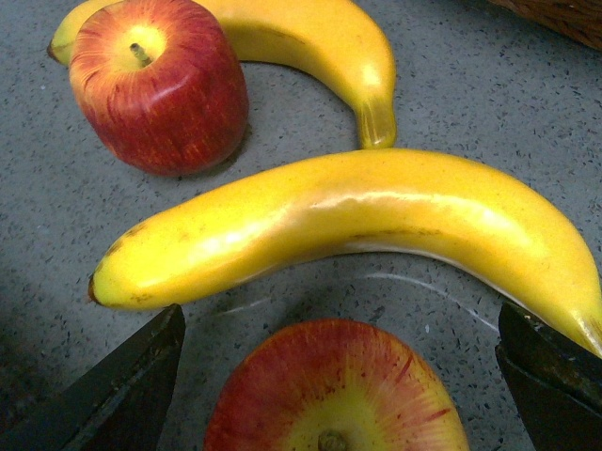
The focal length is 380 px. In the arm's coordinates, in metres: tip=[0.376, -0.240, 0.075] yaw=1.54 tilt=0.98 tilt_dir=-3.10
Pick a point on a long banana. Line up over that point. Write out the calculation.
Long banana: at (348, 221)
Going straight down, the gripper lands at: (333, 309)
Offset right in the image ~ 0.006 m
Offset up in the image ~ 0.037 m
Image right, in the arm's axes = (cos(yaw), sin(yaw)) = (cos(1.54), sin(1.54)) = (0.031, 1.000)
Image up, in the arm's axes = (-sin(yaw), cos(yaw)) = (-1.000, 0.031)
Move = offset right * image right + offset up * image up = 0.006 * (0.031, 1.000) + 0.037 * (-1.000, 0.031) = (-0.037, 0.007) m
Target = tip + move = (0.376, -0.240) + (-0.037, 0.007) = (0.339, -0.233) m
Distance to move = sqrt((-0.037)**2 + 0.007**2) = 0.038 m
Lined up before the move (within 0.02 m)? 0.038 >= 0.02, so no
